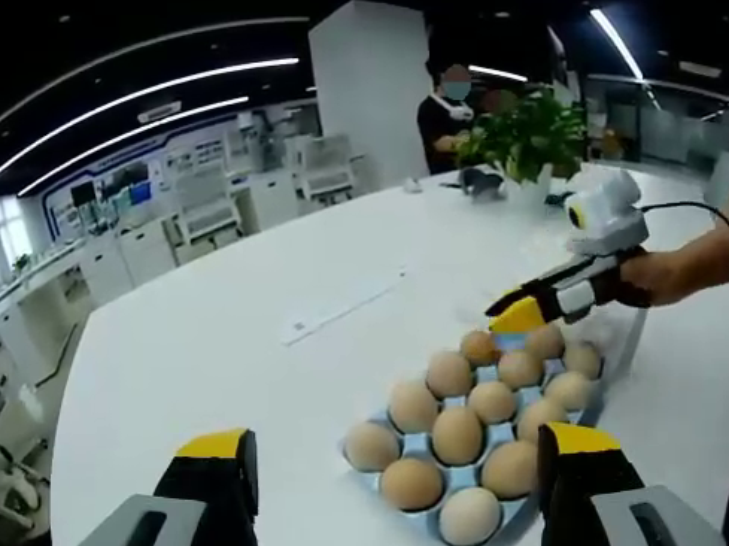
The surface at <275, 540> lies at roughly 18 cm from the camera.
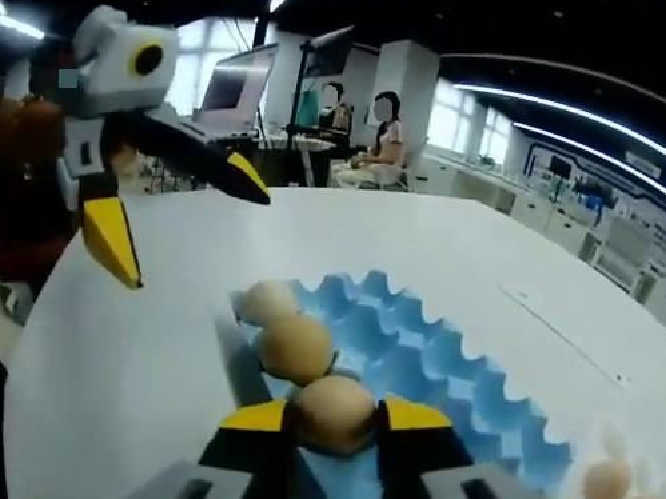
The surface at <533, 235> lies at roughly 73 cm from the camera.
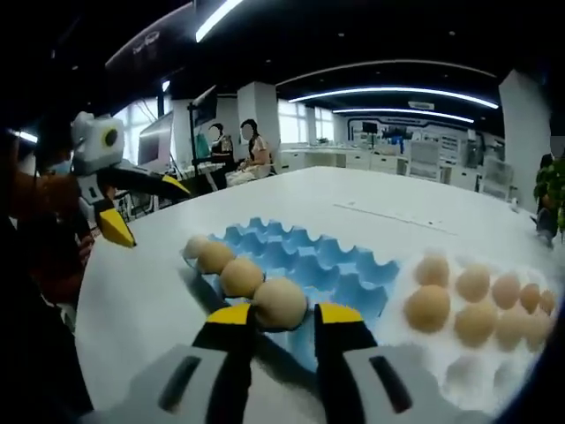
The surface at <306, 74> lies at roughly 333 cm from the camera.
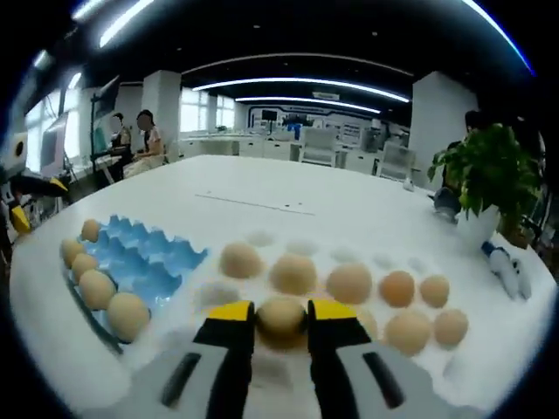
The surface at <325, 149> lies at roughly 227 cm from the camera.
